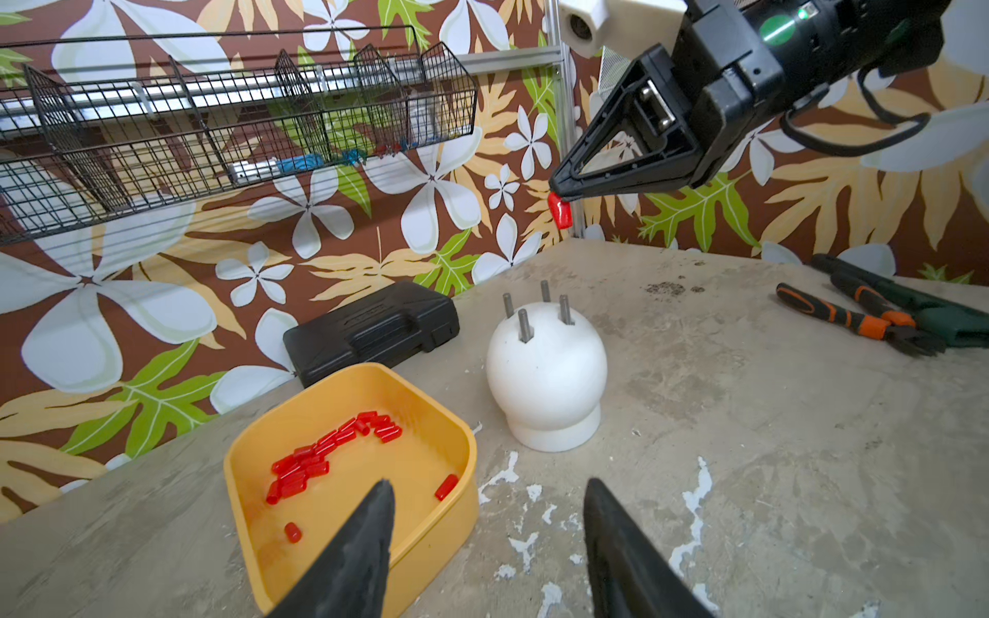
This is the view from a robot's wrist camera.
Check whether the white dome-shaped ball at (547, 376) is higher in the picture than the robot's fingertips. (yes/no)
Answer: Yes.
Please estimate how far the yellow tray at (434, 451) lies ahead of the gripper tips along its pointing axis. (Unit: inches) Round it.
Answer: That'd be 7 inches.
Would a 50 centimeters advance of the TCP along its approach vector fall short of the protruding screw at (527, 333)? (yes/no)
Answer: No.
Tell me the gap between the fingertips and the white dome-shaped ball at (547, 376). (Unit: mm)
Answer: Estimated at 200 millimeters.
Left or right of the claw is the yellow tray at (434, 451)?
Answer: For the yellow tray at (434, 451), it's left.
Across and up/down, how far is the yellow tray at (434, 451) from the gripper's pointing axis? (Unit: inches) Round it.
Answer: The in-plane displacement from the gripper axis to the yellow tray at (434, 451) amounts to 2 inches left and 8 inches down.
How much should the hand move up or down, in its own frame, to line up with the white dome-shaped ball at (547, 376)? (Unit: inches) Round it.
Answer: Go 4 inches down.
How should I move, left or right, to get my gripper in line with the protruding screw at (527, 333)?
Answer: Right, I think.
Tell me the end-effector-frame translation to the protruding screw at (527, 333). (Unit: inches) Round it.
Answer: Move the gripper 1 inch right, 3 inches down and 8 inches forward.
